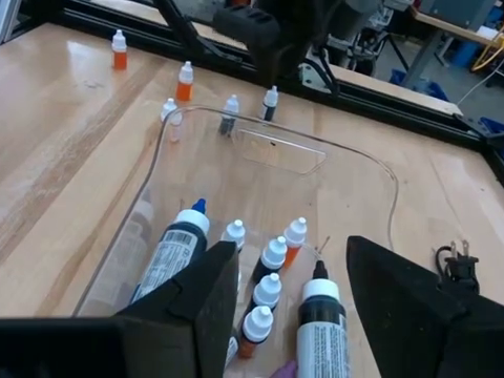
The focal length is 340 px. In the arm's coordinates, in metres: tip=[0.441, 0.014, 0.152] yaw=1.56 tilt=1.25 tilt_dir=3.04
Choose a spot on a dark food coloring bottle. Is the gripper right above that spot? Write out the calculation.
Dark food coloring bottle: pixel (320, 332)
Where the gripper would land: below the picture
Error right in the picture ≈ 0.057 m
Error up in the picture ≈ 0.037 m
Picture right, in the arm's axes = (cos(yaw), sin(yaw)) = (cos(1.56), sin(1.56)) = (0.011, 1.000)
Picture up, in the arm's axes = (-sin(yaw), cos(yaw)) = (-1.000, 0.011)
Move = error right × picture right + error up × picture up = 0.057 × (0.011, 1.000) + 0.037 × (-1.000, 0.011) = (-0.036, 0.057) m
Target = tip + move = (0.441, 0.014) + (-0.036, 0.057) = (0.405, 0.071) m
Distance to move = √((-0.036)² + 0.057²) = 0.067 m
Lined up (within 0.02 m)? 0.067 ≥ 0.02, so no
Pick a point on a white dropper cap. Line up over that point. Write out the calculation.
White dropper cap: pixel (257, 321)
Where the gripper would land: below the picture
Error right in the picture ≈ 0.017 m
Error up in the picture ≈ 0.039 m
Picture right, in the arm's axes = (cos(yaw), sin(yaw)) = (cos(1.56), sin(1.56)) = (0.011, 1.000)
Picture up, in the arm's axes = (-sin(yaw), cos(yaw)) = (-1.000, 0.011)
Move = error right × picture right + error up × picture up = 0.017 × (0.011, 1.000) + 0.039 × (-1.000, 0.011) = (-0.039, 0.017) m
Target = tip + move = (0.441, 0.014) + (-0.039, 0.017) = (0.402, 0.031) m
Distance to move = √((-0.039)² + 0.017²) = 0.043 m
Already lined up (within 0.02 m)? 0.043 ≥ 0.02, so no
